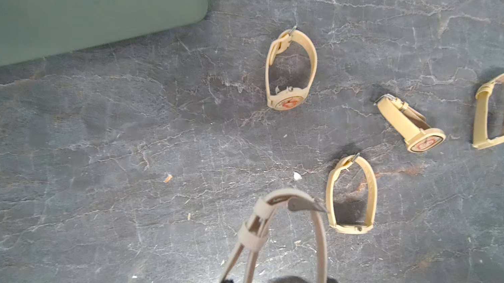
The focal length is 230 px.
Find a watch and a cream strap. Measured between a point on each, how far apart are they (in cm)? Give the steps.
Watch: pixel (422, 137), depth ≈ 22.9 cm
Cream strap: pixel (351, 229), depth ≈ 21.4 cm
Gap in the image plane ≈ 11.4 cm
Depth gap = 22.9 - 21.4 = 1.5 cm
Distance = √(gap in the image plane² + depth gap²) = √(11.4² + 1.5²) = 11.5 cm
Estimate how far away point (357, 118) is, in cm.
24.8
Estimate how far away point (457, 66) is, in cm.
27.0
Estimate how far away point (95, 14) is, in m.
0.16
